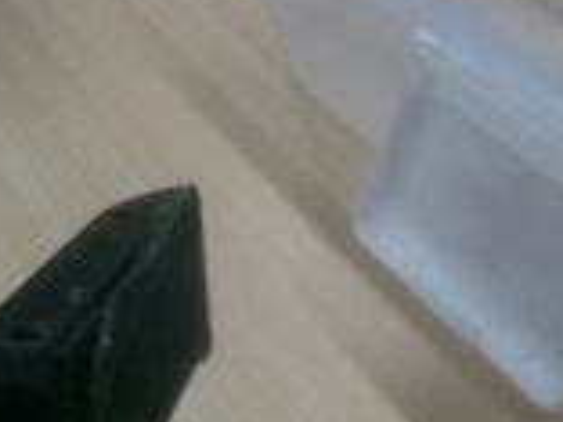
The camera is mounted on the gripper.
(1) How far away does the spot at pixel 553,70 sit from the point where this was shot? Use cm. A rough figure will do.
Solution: roughly 14 cm
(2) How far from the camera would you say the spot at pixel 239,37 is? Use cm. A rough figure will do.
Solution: roughly 32 cm
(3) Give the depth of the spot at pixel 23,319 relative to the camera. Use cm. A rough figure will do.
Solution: roughly 7 cm
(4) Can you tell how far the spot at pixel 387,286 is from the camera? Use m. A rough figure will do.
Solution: roughly 0.24 m
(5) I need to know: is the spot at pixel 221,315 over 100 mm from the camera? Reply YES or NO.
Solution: YES
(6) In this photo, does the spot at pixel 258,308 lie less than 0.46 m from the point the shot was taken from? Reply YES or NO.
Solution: YES
